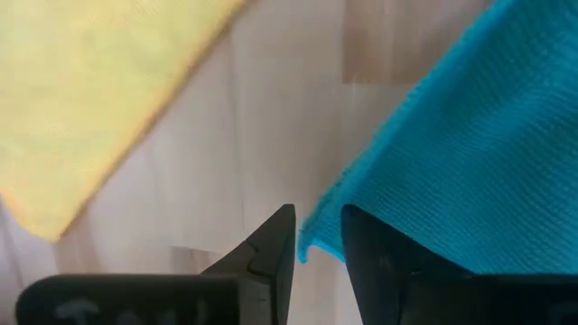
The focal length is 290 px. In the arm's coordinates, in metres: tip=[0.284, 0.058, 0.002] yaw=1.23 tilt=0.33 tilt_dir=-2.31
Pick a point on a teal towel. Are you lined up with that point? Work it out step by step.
Teal towel: pixel (462, 175)
Going straight down, the gripper lands at: (325, 203)
Error right in the image ~ 0.047 m
Error up in the image ~ 0.018 m
Image right, in the arm's axes = (cos(yaw), sin(yaw)) = (cos(1.23), sin(1.23)) = (0.334, 0.942)
Image up, in the arm's axes = (-sin(yaw), cos(yaw)) = (-0.942, 0.334)
Move = error right * image right + error up * image up = 0.047 * (0.334, 0.942) + 0.018 * (-0.942, 0.334) = (-0.001, 0.050) m
New position = tip + move = (0.284, 0.058) + (-0.001, 0.050) = (0.283, 0.108) m
Distance to move = sqrt((-0.001)**2 + 0.050**2) = 0.050 m
Lined up (within 0.02 m)? 0.050 >= 0.02, so no
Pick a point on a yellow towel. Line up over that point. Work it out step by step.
Yellow towel: pixel (99, 55)
Going straight down, the gripper lands at: (325, 203)
Error right in the image ~ -0.103 m
Error up in the image ~ 0.061 m
Image right, in the arm's axes = (cos(yaw), sin(yaw)) = (cos(1.23), sin(1.23)) = (0.334, 0.942)
Image up, in the arm's axes = (-sin(yaw), cos(yaw)) = (-0.942, 0.334)
Move = error right * image right + error up * image up = -0.103 * (0.334, 0.942) + 0.061 * (-0.942, 0.334) = (-0.092, -0.077) m
New position = tip + move = (0.284, 0.058) + (-0.092, -0.077) = (0.192, -0.019) m
Distance to move = sqrt((-0.092)**2 + (-0.077)**2) = 0.120 m
Lined up before the move (within 0.02 m)? 0.120 >= 0.02, so no
